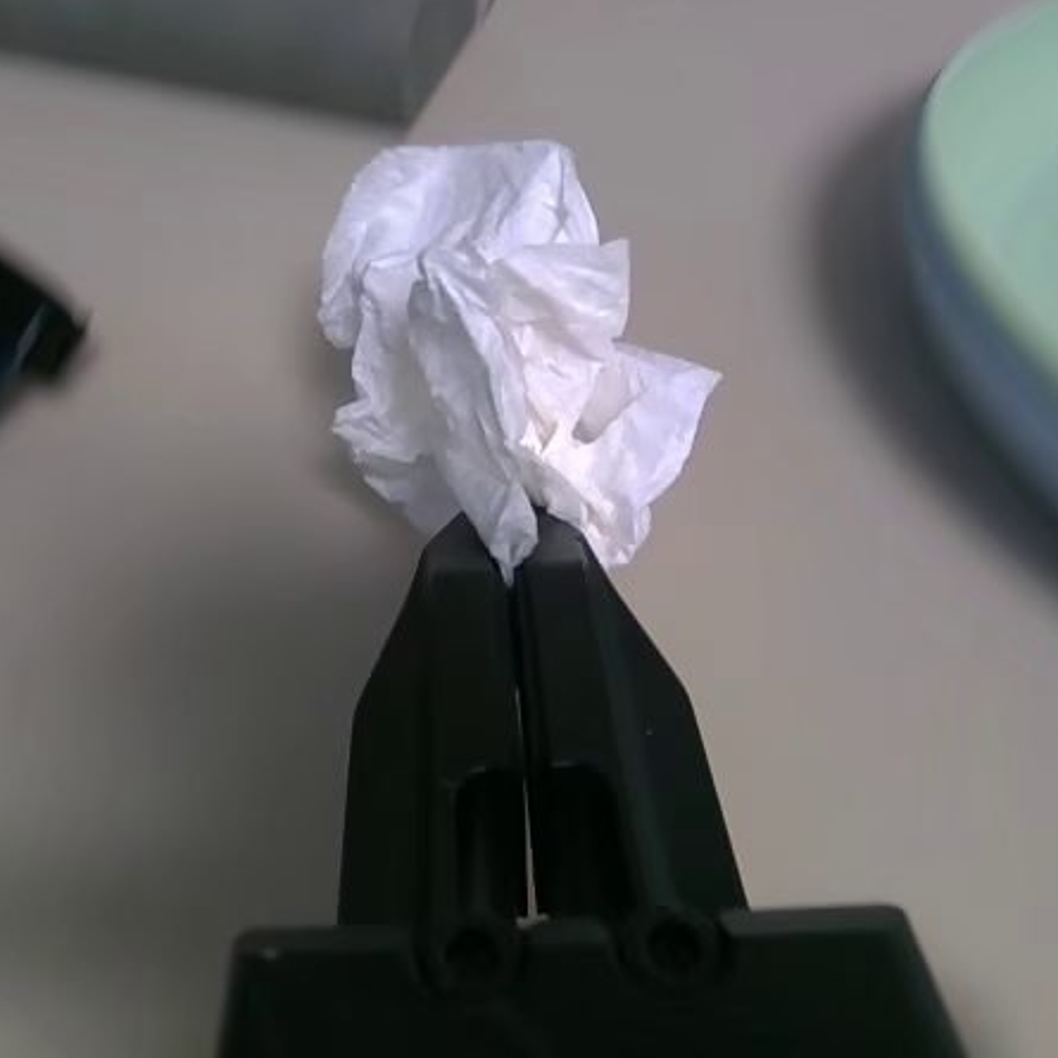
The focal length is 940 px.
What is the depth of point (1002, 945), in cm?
11.2
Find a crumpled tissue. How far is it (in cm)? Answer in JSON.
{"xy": [500, 345], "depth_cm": 11.4}
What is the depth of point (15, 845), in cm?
11.9
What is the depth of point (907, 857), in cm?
11.9
